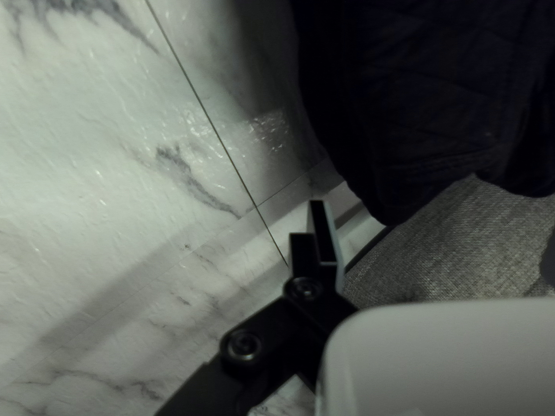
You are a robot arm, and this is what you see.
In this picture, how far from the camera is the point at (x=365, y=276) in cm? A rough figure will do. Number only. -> 31
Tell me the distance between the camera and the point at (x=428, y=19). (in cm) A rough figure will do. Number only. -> 15
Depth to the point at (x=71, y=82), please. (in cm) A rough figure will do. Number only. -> 17
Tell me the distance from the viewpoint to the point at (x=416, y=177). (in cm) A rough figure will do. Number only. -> 17
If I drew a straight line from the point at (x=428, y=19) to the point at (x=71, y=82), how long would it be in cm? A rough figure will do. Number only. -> 15
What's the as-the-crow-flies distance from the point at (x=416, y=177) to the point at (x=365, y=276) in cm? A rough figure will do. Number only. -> 16
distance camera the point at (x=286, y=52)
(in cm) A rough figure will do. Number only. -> 22
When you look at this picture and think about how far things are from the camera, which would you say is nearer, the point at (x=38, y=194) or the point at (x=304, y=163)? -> point at (x=38, y=194)
